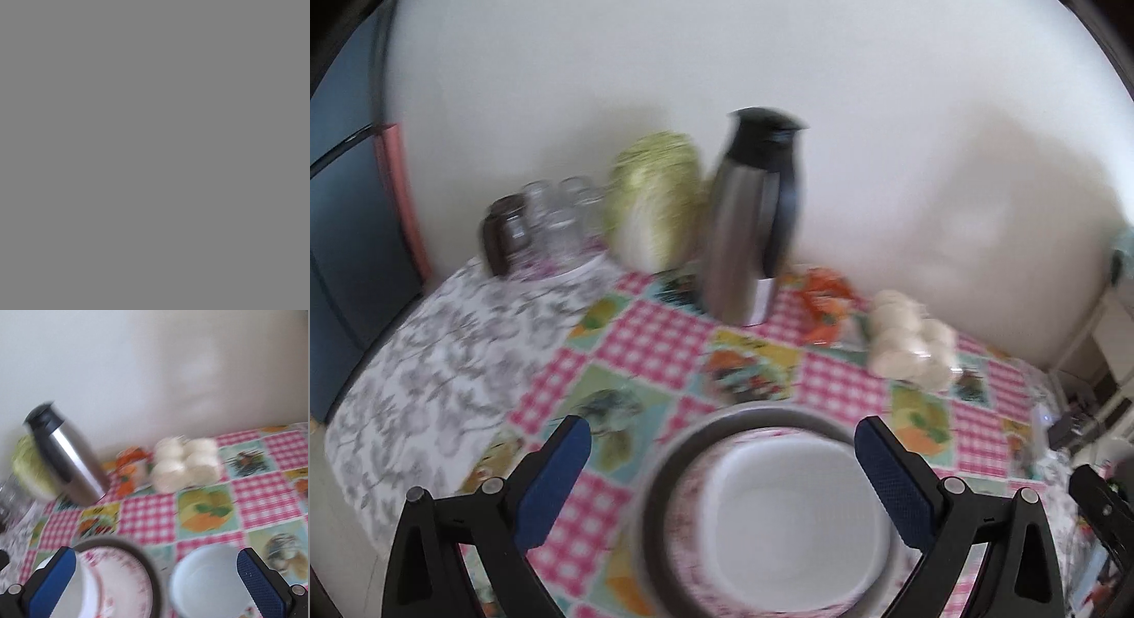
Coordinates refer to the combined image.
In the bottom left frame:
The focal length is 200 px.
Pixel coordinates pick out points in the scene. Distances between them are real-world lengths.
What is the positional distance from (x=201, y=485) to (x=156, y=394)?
0.273 m

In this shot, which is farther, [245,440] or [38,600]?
[245,440]

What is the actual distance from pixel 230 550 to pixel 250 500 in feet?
0.460

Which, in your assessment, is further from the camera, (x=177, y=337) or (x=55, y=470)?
(x=177, y=337)

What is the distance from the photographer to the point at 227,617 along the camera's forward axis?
0.163 m

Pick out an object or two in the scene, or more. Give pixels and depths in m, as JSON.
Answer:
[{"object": "round white bowl", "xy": [206, 586], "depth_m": 0.223}]

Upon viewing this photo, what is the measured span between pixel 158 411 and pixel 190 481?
24.1cm

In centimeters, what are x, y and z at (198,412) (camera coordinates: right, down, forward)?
(12.3, -14.7, 52.7)

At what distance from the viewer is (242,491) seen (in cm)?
35.4

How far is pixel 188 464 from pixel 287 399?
15.95 inches

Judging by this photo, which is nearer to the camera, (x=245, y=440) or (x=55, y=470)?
(x=55, y=470)

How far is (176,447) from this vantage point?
0.424 m

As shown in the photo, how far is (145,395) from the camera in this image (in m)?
0.505

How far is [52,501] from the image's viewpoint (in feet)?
1.765

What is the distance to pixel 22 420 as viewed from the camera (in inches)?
21.25

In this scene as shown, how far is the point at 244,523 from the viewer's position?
30.3 cm

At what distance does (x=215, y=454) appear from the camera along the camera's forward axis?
38.1 cm

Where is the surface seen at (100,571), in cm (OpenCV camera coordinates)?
(-9.4, 18.3, 28.8)
